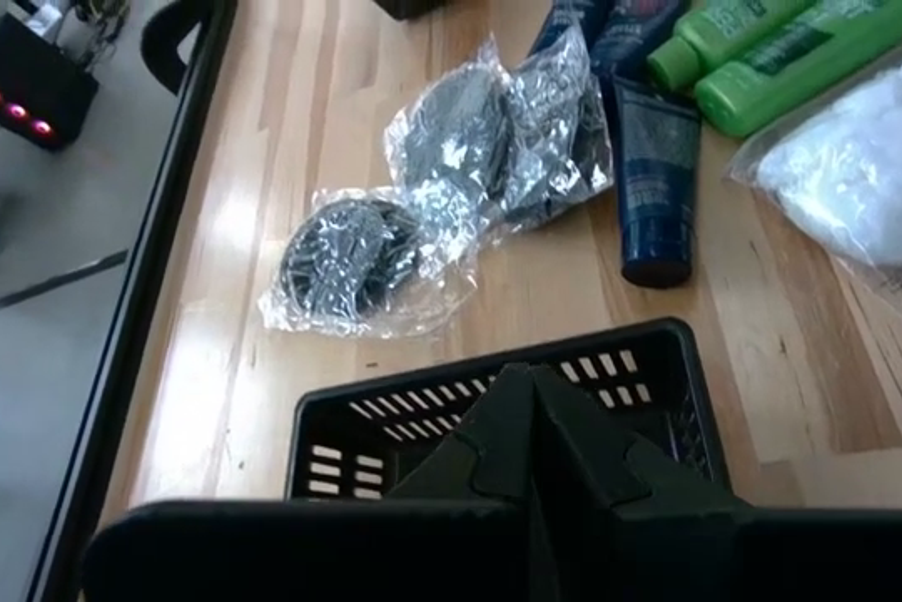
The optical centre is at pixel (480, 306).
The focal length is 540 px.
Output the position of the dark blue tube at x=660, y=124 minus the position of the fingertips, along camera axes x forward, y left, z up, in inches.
5.2, -2.8, 4.0
